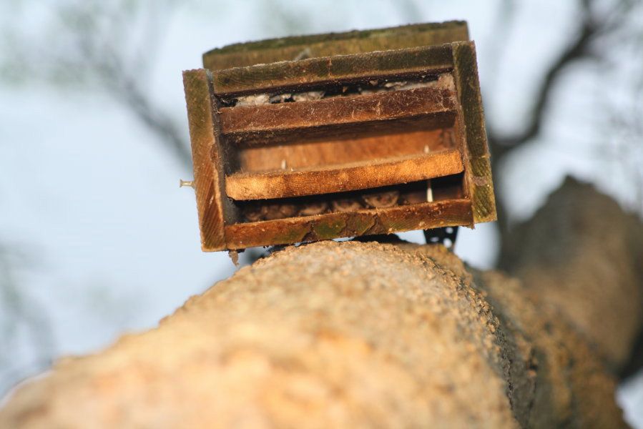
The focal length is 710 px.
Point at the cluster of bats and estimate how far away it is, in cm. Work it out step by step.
Pixel: (332, 205)
Opposite edges: (243, 214), (426, 195)
Apparent size = √((426 − 243)² + (214 − 195)²) = 184 px
True size ≈ 16.0 cm
Depth = focal length × true size / apparent size = 710 × 16.0 / 184 = 61.7 cm
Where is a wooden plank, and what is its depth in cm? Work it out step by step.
Pixel: (334, 44)
Opposite edges: (203, 59), (467, 31)
Apparent size = √((467 − 203)² + (59 − 31)²) = 265 px
True size ≈ 24.4 cm
Depth = focal length × true size / apparent size = 710 × 24.4 / 265 = 65.4 cm
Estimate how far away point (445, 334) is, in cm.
44.7
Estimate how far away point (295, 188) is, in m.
0.57
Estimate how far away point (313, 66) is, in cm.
57.0
